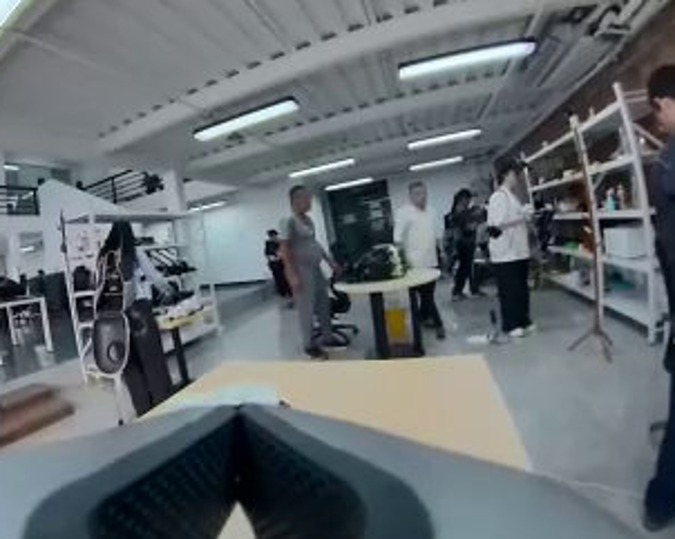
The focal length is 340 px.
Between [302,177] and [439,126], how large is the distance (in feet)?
7.676

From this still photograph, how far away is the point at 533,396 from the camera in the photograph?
2.187 meters

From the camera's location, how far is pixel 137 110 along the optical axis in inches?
111.21

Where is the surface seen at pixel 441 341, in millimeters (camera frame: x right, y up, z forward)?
(1047, -714, 3466)

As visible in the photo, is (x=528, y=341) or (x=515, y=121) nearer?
(x=528, y=341)

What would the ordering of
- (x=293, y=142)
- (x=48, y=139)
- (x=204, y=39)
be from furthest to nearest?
(x=293, y=142) > (x=48, y=139) > (x=204, y=39)

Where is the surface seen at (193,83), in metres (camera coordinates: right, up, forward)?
(-1.282, 1.746, 2.658)

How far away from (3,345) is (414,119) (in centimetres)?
683.1

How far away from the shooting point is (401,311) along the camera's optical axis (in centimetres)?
365.2

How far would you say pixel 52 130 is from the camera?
2519mm

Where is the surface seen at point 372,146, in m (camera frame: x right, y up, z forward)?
(0.599, 1.919, 5.229)

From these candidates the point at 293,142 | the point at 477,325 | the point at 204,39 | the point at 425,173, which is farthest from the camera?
the point at 425,173

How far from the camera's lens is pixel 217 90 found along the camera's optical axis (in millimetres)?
2762

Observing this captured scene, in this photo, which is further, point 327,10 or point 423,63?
point 423,63

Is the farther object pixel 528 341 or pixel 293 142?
pixel 293 142

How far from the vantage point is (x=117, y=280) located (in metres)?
2.016

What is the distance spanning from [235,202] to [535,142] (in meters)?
5.034

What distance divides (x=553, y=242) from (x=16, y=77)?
6.256 metres

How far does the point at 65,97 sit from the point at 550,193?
240.07 inches

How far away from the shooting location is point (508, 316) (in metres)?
3.278

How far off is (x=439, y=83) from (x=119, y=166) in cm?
423.8

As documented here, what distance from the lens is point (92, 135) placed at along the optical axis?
118.38 inches

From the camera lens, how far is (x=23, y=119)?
7.022 feet
